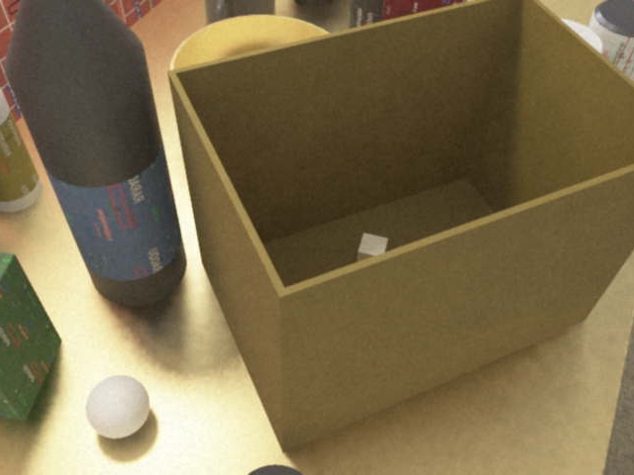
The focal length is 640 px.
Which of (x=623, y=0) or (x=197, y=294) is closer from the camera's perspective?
(x=197, y=294)

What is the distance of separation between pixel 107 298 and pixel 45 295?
0.06 m

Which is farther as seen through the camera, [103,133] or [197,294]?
[197,294]

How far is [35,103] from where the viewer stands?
15.86 inches

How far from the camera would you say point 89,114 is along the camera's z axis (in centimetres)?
40.9

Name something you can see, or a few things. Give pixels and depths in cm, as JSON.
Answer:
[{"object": "ball", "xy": [117, 406], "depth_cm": 47.3}, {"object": "block", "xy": [370, 246], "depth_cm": 59.7}]

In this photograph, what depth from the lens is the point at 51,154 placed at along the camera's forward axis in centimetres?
44.0

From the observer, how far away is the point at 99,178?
17.79 inches

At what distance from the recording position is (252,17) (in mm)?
733

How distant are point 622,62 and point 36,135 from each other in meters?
0.61

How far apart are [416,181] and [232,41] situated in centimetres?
27.5

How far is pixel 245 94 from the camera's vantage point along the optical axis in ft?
1.57

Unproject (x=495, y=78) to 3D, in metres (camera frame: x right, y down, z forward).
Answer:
(0.165, -0.146, 0.588)

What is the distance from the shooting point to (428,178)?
2.170 ft

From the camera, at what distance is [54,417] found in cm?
51.2

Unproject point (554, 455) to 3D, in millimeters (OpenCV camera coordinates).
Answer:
(188, 173, 505)

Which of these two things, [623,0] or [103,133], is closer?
[103,133]

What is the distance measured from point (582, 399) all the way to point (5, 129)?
21.83 inches
